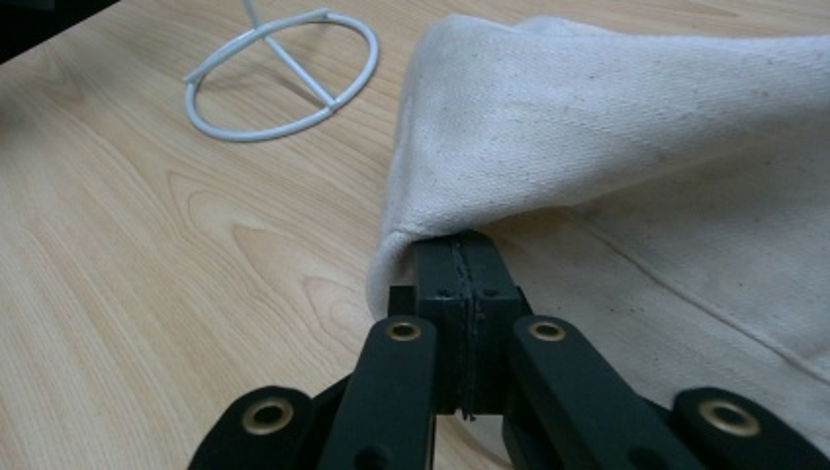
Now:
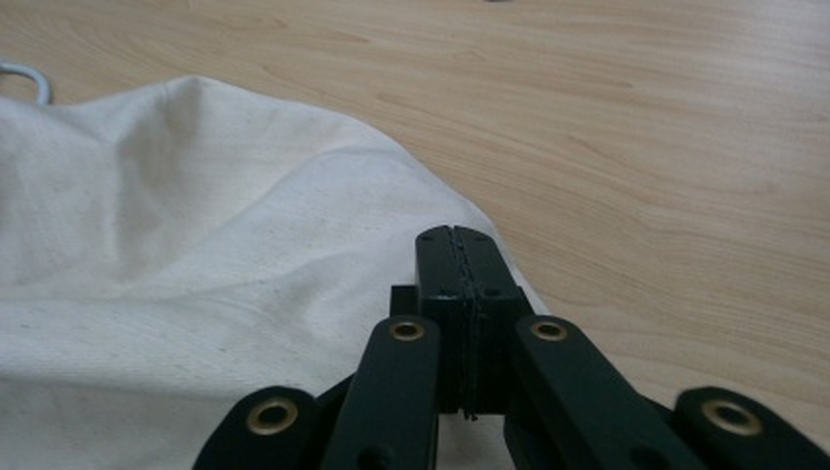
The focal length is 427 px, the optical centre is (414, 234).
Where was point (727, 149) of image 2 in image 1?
out of view
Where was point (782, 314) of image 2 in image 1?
out of view
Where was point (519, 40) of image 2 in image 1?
out of view
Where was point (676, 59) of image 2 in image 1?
out of view
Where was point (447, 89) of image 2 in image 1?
out of view
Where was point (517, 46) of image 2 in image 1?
out of view
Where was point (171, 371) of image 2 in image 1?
hidden
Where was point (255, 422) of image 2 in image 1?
on the gripper
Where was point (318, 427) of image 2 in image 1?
on the gripper
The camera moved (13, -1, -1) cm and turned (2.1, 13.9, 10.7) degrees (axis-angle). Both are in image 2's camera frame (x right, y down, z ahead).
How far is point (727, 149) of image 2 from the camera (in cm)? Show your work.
Match in image 1: out of view, so can't triangulate
Estimated depth: about 21.8 cm
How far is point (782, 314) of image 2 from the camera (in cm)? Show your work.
Match in image 1: out of view, so can't triangulate
Estimated depth: about 16.6 cm
